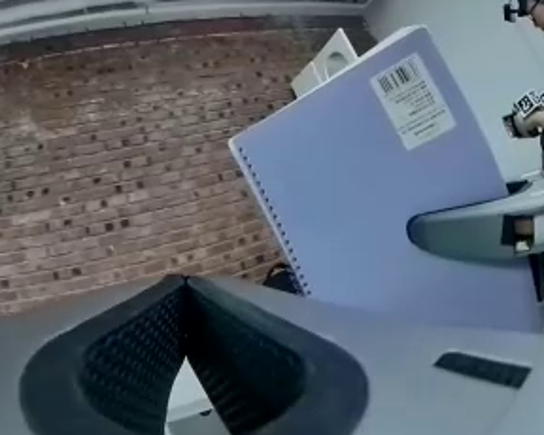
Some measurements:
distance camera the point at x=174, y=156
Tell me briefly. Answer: I'd say 1.42 m.
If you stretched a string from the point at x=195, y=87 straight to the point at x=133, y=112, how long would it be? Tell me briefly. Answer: Somewhere around 0.40 m.
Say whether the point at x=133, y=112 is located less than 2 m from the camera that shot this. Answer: Yes.
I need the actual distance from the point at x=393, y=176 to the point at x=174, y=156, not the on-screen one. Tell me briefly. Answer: Straight line: 1.37 m.
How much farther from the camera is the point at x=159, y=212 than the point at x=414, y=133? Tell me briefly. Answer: Estimated 1.17 m.
